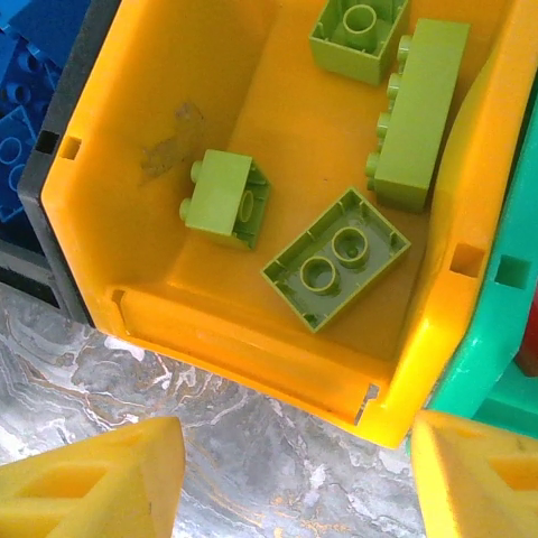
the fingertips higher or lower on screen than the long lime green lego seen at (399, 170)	lower
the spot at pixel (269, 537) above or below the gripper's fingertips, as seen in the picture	below
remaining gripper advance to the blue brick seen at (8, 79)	14.8cm
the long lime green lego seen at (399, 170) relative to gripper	right 3.6cm; up 3.8cm; forward 8.3cm
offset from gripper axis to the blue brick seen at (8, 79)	left 13.1cm; up 6.6cm
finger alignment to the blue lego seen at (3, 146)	left 13.7cm; up 3.7cm
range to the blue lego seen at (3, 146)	20.4cm
